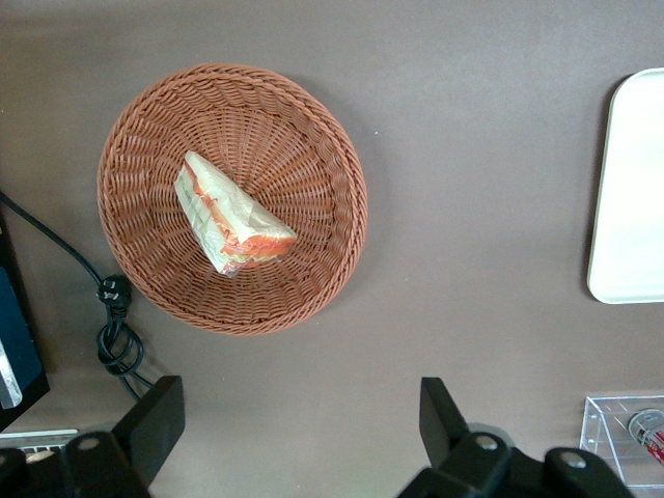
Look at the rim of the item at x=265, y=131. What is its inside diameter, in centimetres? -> 27.2
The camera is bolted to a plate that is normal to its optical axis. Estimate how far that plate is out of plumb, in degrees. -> 73
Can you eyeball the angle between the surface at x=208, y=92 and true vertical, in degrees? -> 30
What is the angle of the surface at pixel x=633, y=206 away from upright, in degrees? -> 90
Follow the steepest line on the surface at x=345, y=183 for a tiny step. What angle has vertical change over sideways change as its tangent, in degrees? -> 61
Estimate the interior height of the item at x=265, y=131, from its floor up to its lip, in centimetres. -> 4.7
